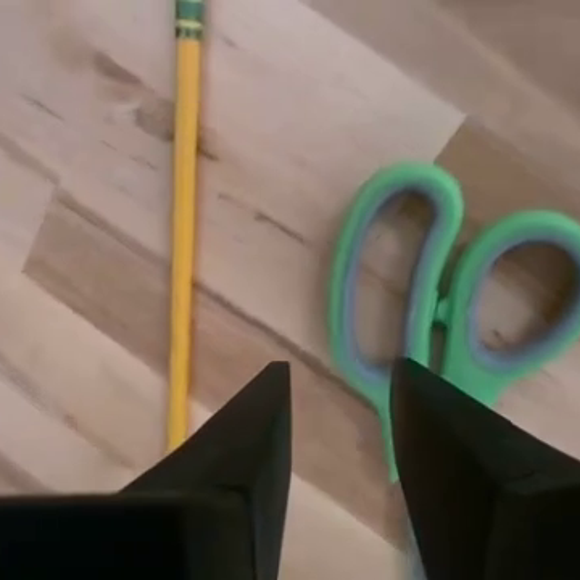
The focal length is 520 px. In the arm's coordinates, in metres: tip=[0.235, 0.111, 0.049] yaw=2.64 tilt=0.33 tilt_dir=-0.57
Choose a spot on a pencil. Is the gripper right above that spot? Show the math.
Pencil: pixel (184, 210)
Going straight down, the gripper lands at: (384, 292)
Gap right in the picture ≈ -0.064 m
Gap up in the picture ≈ 0.023 m
Picture right, in the arm's axes = (cos(yaw), sin(yaw)) = (cos(2.64), sin(2.64)) = (-0.877, 0.481)
Picture up, in the arm's axes = (-sin(yaw), cos(yaw)) = (-0.481, -0.877)
Move = gap right * picture right + gap up * picture up = -0.064 * (-0.877, 0.481) + 0.023 * (-0.481, -0.877) = (0.045, -0.051) m
Goal = tip + move = (0.235, 0.111) + (0.045, -0.051) = (0.280, 0.060) m
Distance to move = sqrt(0.045^2 + (-0.051)^2) = 0.068 m
Lined up (within 0.02 m)? 0.068 >= 0.02, so no
